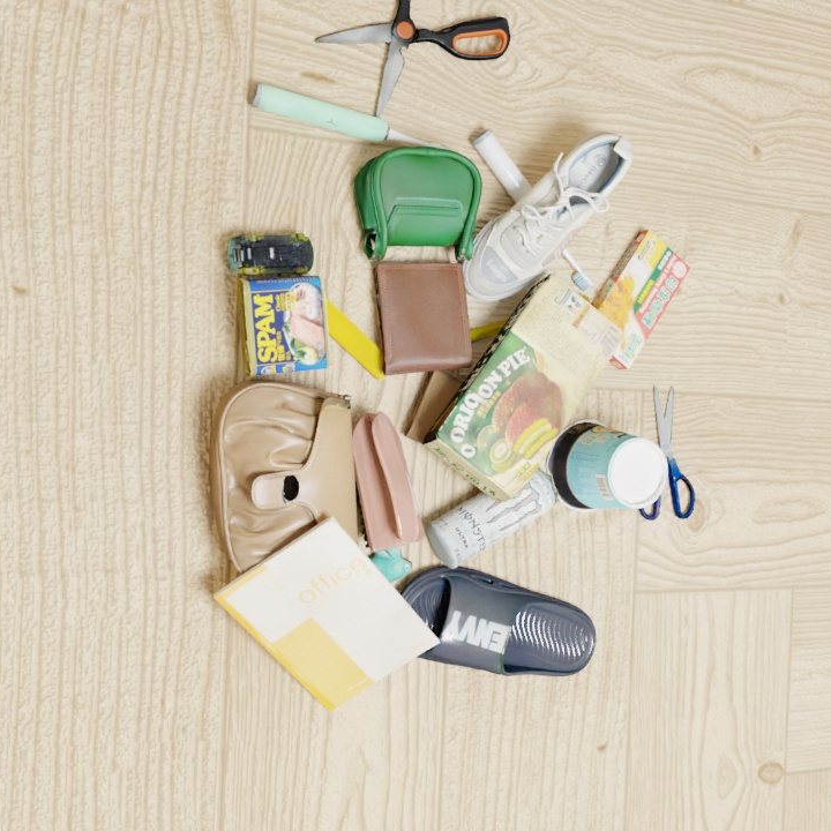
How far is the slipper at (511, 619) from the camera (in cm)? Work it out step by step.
Edge pixels: (401, 595), (595, 632)
Physical size parallel to the image plane: about 22.2 cm
Size in pixels = sqrt((595 - 401)^2 + (632 - 595)^2) = 197 px
Focal length: about 1060 px
Distance = focal length * physical size / size in pixels = 1060 * 22.2 / 197 = 119.5 cm
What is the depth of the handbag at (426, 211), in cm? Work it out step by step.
Edge pixels: (354, 196), (481, 196)
Physical size parallel to the image plane: about 13.7 cm
Size in pixels = 481 - 354 = 127 px
Distance = focal length * physical size / size in pixels = 1060 * 13.7 / 127 = 114.3 cm
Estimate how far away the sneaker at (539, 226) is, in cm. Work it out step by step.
Edge pixels: (488, 130), (488, 302)
Physical size parallel to the image plane: about 19.0 cm
Size in pixels = 302 - 130 = 172 px
Distance = focal length * physical size / size in pixels = 1060 * 19.0 / 172 = 117.1 cm
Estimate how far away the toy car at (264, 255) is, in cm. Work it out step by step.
Edge pixels: (226, 256), (313, 254)
Physical size parallel to the image plane: about 9.0 cm
Size in pixels = sqrt((313 - 226)^2 + (256 - 254)^2) = 87 px
Distance = focal length * physical size / size in pixels = 1060 * 9.0 / 87 = 109.7 cm
